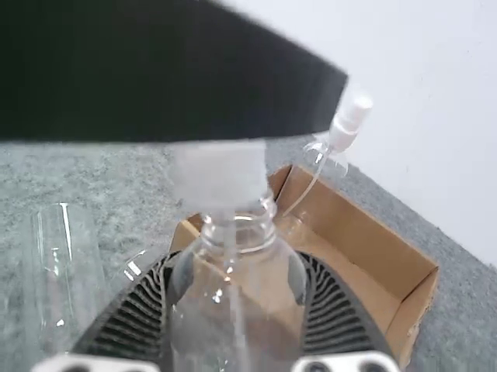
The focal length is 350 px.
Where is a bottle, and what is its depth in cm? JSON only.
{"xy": [237, 288], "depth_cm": 9.8}
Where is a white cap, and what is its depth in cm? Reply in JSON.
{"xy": [218, 174], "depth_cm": 8.3}
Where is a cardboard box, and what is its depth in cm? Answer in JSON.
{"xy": [394, 279], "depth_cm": 32.2}
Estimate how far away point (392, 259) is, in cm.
32.1
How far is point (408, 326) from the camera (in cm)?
25.0
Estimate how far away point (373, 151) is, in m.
0.48
